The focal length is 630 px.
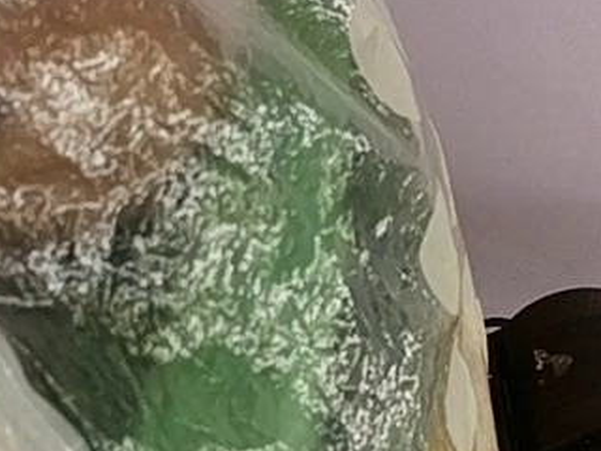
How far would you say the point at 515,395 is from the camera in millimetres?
243

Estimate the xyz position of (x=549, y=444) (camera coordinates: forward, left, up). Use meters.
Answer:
(0.220, -0.096, -0.082)

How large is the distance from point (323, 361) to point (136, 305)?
28mm

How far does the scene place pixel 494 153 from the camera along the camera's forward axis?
0.447 metres

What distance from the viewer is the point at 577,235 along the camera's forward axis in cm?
46.6

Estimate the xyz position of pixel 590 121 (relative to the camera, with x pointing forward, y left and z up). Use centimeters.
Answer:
(42.4, -21.0, 7.7)

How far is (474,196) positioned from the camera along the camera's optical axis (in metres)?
0.464

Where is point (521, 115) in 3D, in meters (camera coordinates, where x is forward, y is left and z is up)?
(0.431, -0.157, 0.079)

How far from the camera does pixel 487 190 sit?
1.512 feet

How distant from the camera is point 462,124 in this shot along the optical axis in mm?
440

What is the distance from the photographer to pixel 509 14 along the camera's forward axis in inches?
15.68

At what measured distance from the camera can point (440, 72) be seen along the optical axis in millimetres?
424

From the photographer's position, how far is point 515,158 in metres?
0.446
